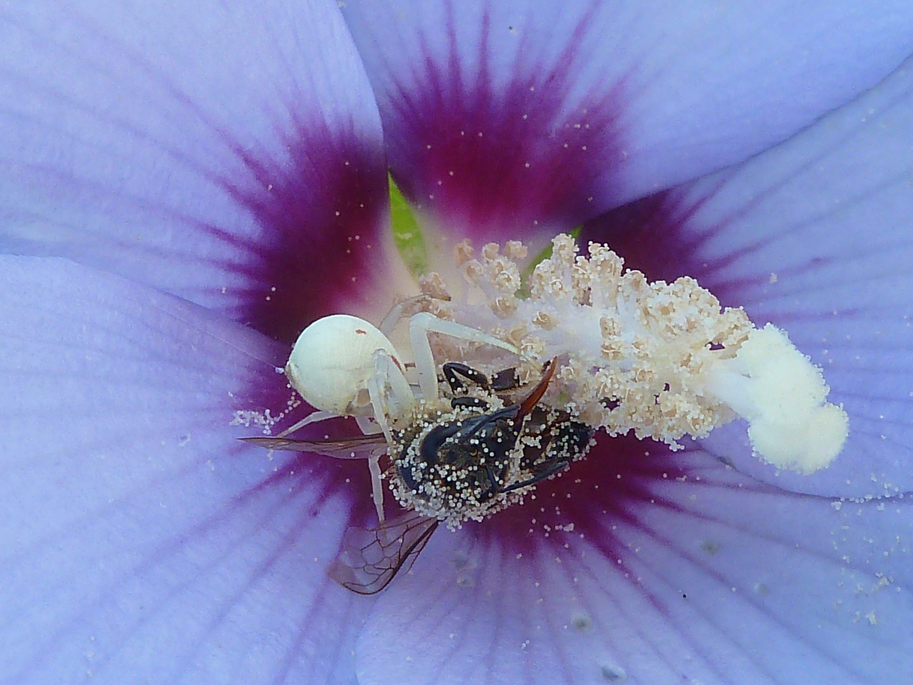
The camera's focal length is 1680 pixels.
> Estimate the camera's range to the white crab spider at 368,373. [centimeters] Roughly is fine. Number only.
9
